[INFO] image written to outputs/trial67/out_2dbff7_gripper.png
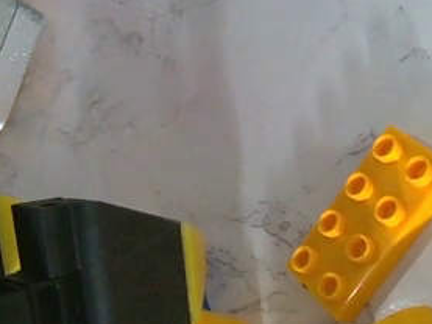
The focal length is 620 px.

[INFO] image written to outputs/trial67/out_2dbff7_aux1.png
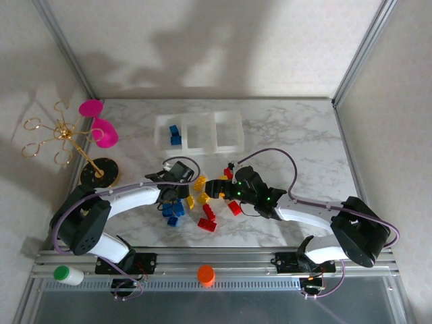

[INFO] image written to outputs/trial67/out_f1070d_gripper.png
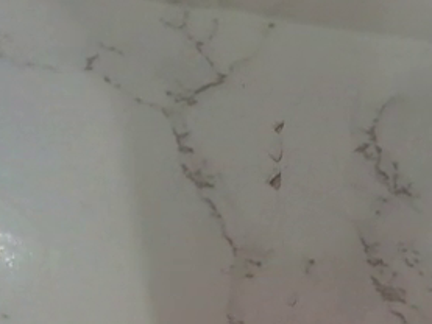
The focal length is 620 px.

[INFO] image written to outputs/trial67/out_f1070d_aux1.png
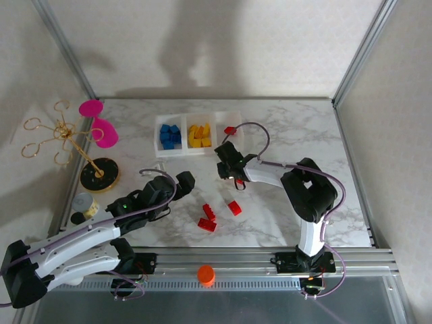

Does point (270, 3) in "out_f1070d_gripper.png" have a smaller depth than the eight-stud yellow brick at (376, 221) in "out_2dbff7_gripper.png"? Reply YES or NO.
YES
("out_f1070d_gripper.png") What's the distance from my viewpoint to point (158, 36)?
4.9 in
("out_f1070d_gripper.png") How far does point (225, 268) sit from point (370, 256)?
1.0 in
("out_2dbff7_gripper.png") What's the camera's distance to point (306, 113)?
10.1 in
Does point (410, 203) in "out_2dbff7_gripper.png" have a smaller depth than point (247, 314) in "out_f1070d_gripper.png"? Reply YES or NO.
NO
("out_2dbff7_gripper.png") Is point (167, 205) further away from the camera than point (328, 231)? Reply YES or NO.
YES
